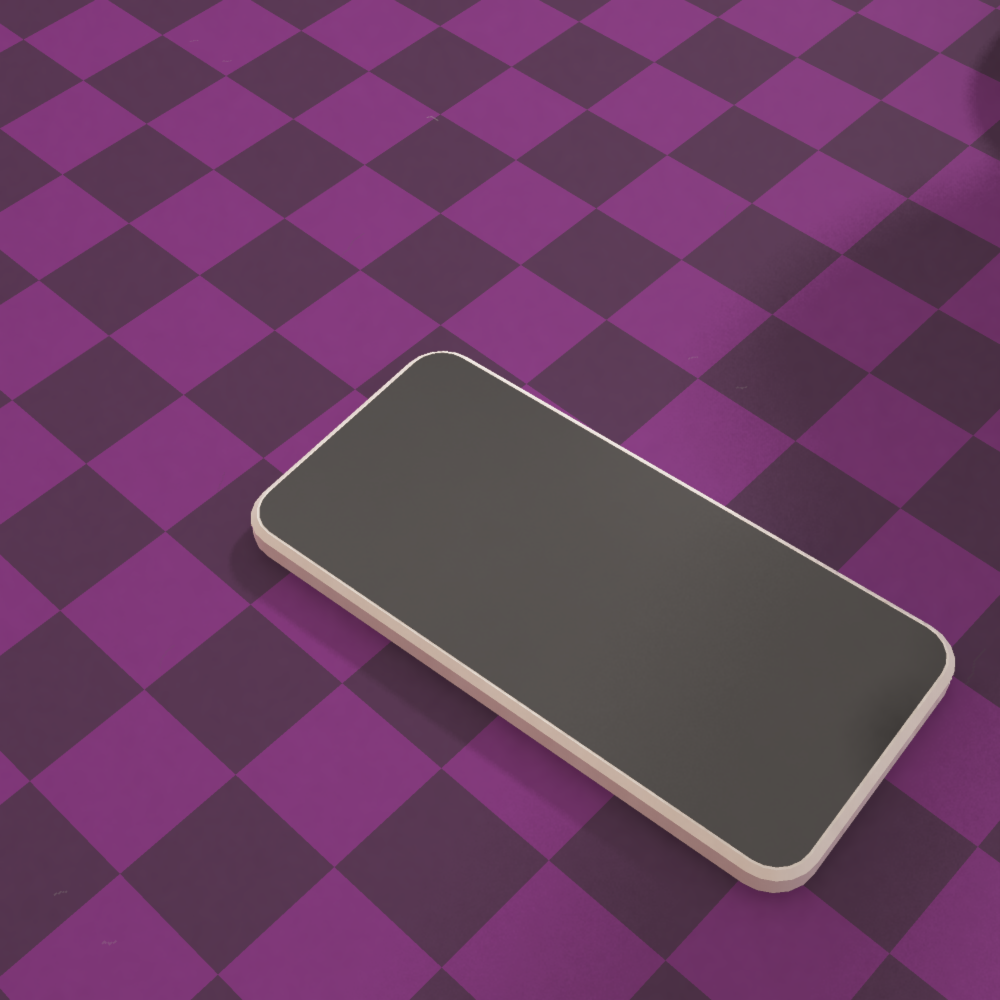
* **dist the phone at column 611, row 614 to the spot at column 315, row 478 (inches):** 2.9
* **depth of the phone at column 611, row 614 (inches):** 12.9
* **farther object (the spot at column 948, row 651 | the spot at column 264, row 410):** spot at column 264, row 410
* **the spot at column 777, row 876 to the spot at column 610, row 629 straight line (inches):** 2.4
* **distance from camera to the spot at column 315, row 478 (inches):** 13.8
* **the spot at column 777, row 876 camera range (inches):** 11.5
